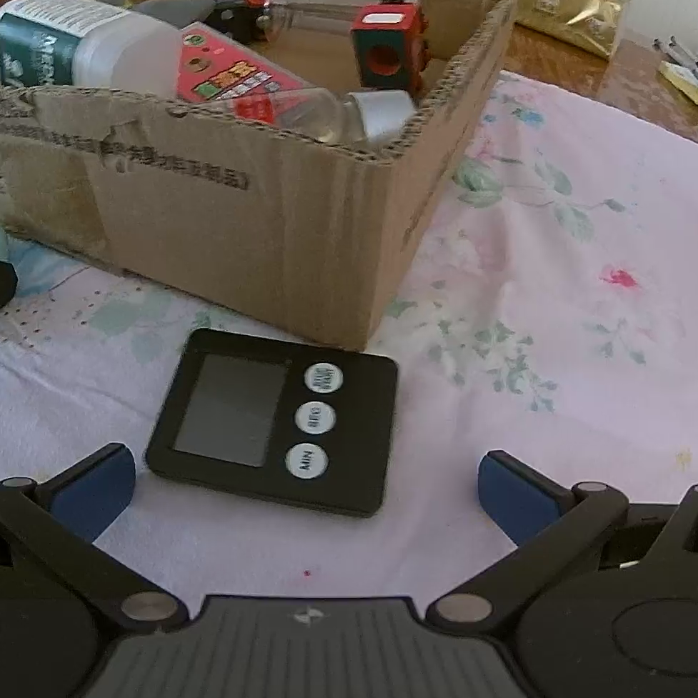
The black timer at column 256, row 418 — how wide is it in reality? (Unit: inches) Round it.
Roughly 3 inches

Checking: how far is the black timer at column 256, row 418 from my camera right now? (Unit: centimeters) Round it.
Roughly 15 centimeters

